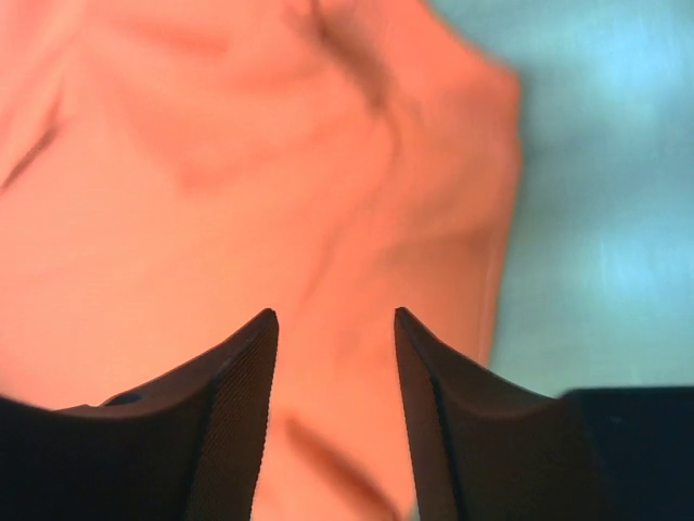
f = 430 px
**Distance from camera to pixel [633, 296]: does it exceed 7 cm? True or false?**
True.

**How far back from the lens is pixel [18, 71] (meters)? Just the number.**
0.258

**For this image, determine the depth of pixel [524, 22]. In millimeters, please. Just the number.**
153

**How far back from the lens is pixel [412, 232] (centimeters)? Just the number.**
19.5

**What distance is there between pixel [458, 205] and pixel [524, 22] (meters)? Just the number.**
0.071

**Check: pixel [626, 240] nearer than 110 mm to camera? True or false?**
False.

